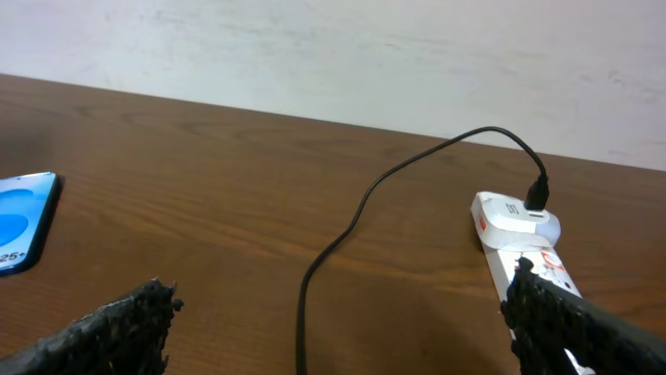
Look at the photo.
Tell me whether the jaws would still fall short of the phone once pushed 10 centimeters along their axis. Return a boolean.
True

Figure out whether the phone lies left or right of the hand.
Confirmed: left.

